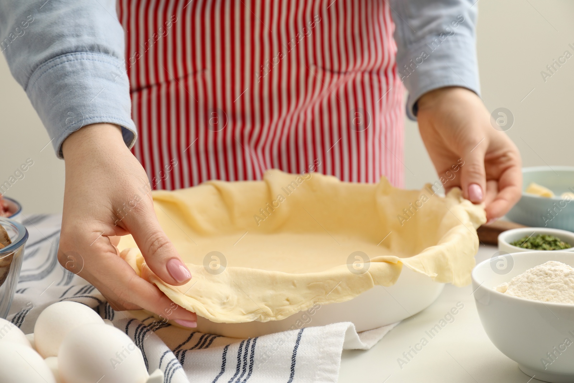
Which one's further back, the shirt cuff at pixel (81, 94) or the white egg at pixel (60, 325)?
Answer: shirt cuff
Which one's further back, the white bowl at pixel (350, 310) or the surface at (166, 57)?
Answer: surface at (166, 57)
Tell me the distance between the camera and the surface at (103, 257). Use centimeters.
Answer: 49
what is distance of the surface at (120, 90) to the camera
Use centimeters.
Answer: 55
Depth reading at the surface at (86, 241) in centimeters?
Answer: 49
